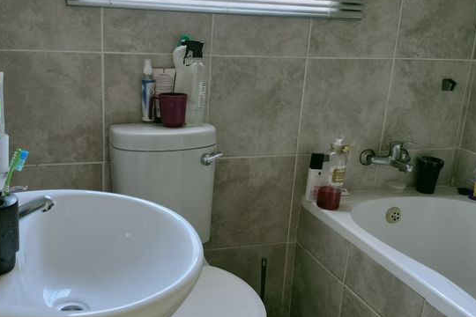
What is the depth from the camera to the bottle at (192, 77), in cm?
170.2
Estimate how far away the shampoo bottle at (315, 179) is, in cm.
198.2
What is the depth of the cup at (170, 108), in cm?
169.4
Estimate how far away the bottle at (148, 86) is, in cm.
171.0
